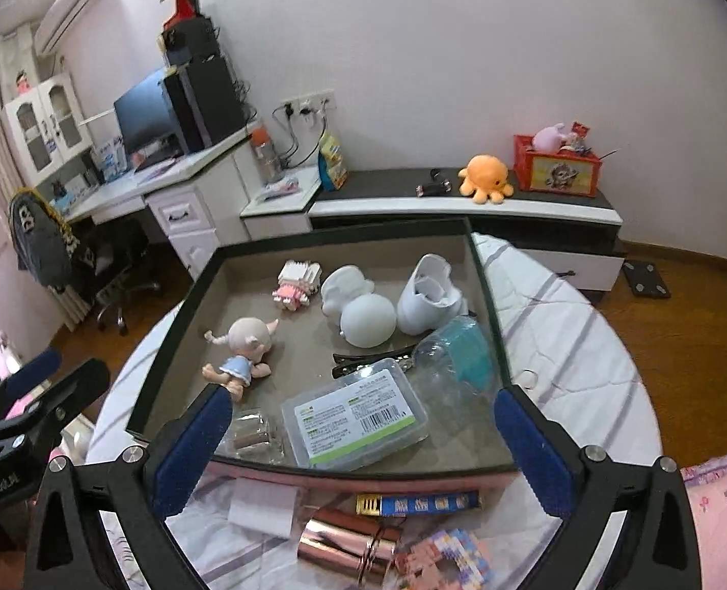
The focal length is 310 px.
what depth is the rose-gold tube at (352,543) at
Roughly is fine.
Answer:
Approximately 13 cm.
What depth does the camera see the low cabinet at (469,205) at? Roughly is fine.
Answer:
I'd say 98 cm.
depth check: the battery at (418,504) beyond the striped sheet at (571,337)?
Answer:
No
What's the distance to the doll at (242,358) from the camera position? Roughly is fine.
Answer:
Depth: 25 cm.
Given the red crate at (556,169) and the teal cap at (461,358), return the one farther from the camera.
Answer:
The farther one is the red crate.
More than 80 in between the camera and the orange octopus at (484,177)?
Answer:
No
